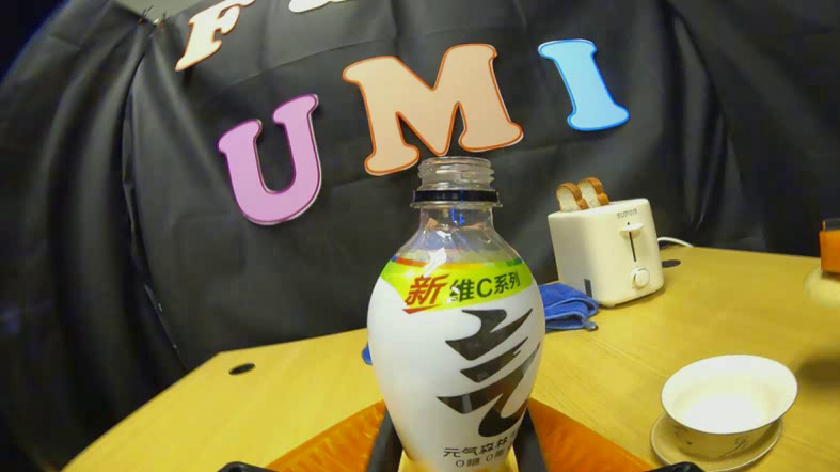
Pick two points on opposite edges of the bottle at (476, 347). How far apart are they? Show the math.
True size ≈ 5.1 cm
Opposite edges: (369, 347), (541, 347)
Size in pixels = 541 - 369 = 172 px
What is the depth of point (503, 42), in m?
0.703
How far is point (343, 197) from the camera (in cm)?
68.1
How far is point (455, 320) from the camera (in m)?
0.084
